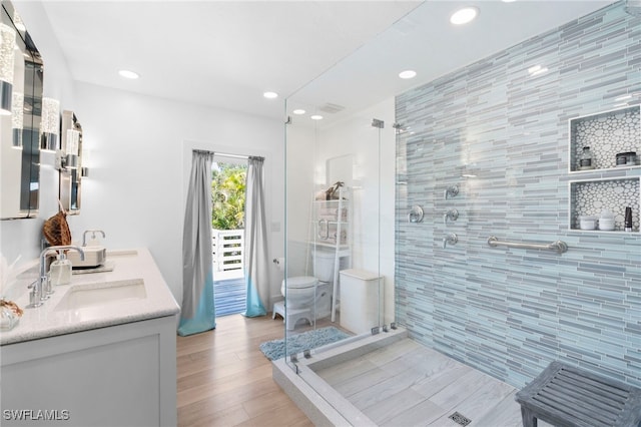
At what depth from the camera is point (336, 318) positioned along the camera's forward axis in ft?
8.22

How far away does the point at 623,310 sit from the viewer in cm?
162

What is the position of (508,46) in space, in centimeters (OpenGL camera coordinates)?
(131, 116, -204)

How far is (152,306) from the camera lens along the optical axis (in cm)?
123

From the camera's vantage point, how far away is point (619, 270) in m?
1.63

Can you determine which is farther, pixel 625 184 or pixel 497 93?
pixel 497 93

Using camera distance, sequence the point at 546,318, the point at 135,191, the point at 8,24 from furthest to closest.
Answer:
the point at 135,191
the point at 546,318
the point at 8,24

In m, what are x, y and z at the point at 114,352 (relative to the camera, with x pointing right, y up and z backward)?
(-0.79, -0.53, -1.12)

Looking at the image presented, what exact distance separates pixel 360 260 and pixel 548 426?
1.57 m

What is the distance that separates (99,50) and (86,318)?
6.77 ft

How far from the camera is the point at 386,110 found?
2752mm

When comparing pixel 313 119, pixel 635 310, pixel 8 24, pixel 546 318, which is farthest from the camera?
pixel 313 119

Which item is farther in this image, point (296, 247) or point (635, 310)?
point (296, 247)

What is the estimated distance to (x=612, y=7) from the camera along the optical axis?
1.63 m

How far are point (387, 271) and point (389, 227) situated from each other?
1.39 ft

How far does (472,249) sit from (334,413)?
1.57 metres

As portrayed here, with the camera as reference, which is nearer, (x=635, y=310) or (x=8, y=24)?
(x=8, y=24)

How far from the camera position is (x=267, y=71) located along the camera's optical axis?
249cm

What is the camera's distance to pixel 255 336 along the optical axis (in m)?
3.03

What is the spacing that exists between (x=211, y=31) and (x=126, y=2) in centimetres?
47

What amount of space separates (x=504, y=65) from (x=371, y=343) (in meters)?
2.37

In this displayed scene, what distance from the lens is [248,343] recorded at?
113 inches

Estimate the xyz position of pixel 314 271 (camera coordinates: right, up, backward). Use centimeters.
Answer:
(-5, -49, -251)
